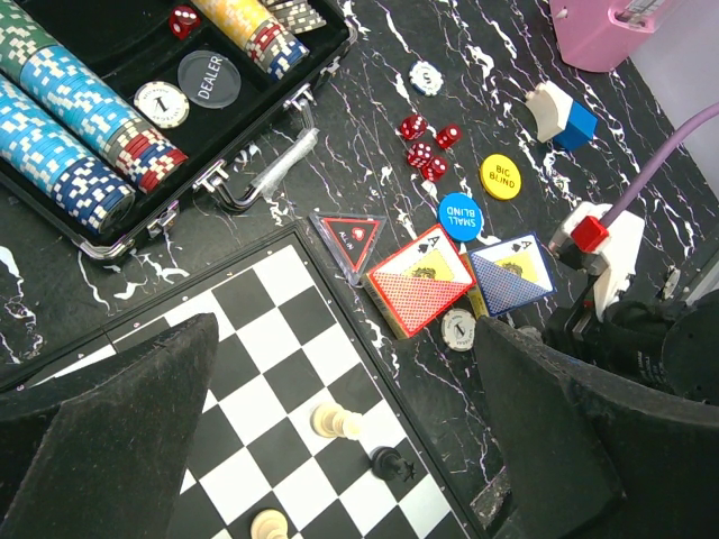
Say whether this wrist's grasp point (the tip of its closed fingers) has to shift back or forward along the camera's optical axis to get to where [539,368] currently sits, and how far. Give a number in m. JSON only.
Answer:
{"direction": "back", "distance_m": 0.050}

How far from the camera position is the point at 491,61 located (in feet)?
1.662

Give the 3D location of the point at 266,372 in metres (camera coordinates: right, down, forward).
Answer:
(-0.061, 0.072, 0.319)

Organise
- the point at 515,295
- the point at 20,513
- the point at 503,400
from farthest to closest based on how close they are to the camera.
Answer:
the point at 515,295 → the point at 503,400 → the point at 20,513

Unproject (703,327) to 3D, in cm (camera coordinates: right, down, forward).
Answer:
(18.3, 2.8, 22.6)

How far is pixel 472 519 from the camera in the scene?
35.9 centimetres

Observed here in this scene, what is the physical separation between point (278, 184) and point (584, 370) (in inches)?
12.32

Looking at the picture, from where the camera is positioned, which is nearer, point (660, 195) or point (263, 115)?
point (263, 115)

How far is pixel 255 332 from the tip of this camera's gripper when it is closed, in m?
0.187

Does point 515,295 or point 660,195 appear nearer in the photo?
point 515,295

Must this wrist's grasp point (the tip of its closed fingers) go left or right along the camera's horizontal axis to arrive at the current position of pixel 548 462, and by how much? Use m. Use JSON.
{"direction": "right", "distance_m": 0.045}

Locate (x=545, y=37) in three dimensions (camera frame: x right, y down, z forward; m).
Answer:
(0.247, -0.299, 0.553)

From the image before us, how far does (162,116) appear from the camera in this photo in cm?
34.0

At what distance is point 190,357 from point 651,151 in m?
0.672

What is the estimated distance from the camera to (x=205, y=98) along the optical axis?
0.355 m

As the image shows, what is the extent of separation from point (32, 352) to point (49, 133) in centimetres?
14.2

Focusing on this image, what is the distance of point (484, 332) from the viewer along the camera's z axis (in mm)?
139

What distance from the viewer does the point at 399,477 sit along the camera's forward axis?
1.008 feet

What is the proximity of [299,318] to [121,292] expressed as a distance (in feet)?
0.422

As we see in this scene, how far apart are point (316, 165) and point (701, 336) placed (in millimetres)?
300

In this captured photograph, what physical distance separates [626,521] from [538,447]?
28 millimetres

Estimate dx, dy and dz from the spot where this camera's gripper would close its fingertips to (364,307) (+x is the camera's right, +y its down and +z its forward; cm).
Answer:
(1.3, 1.1, 23.2)

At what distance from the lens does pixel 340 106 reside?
0.416m

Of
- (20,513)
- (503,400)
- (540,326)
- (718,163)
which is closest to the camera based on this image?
(20,513)

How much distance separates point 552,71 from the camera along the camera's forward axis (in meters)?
0.543

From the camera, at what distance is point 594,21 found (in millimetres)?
515
